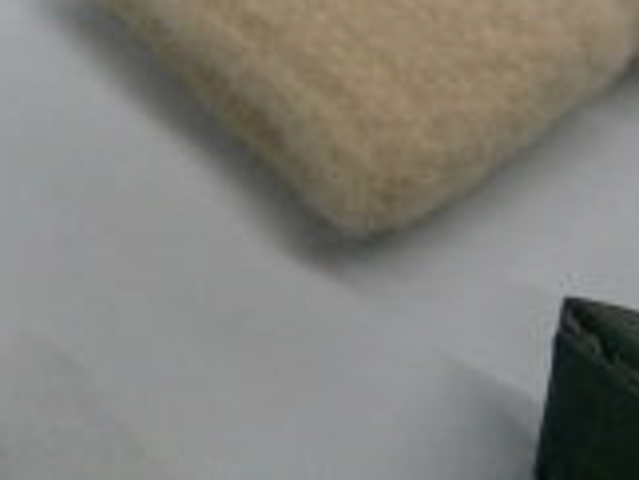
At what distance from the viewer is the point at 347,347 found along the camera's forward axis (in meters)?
0.117

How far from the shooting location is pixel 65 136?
128 mm

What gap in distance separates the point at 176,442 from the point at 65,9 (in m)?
0.077

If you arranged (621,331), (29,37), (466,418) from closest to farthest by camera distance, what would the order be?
(621,331) < (466,418) < (29,37)

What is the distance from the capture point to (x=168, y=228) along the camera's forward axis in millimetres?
122

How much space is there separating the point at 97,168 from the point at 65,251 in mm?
15

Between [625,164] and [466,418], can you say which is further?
[625,164]

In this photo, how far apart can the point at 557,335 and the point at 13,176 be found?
0.077m

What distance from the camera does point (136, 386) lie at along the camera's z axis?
0.356 ft

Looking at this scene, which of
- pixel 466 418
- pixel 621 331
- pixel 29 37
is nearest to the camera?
pixel 621 331

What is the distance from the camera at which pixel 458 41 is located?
125mm

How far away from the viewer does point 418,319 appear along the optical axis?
0.397 feet

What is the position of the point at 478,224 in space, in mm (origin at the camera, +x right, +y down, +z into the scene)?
(22, -2, 131)

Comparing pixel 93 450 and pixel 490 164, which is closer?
pixel 93 450

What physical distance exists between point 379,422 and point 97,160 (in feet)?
0.183

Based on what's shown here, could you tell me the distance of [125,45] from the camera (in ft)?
0.455

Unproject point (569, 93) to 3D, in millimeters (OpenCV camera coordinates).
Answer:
(34, -20, 130)

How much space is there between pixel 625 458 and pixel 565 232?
0.177 feet

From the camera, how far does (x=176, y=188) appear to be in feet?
0.413

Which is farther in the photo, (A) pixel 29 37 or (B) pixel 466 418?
(A) pixel 29 37

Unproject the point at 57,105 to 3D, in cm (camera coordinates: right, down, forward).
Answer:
(-4.1, -2.1, 13.1)

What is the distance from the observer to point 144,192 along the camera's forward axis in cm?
12.5
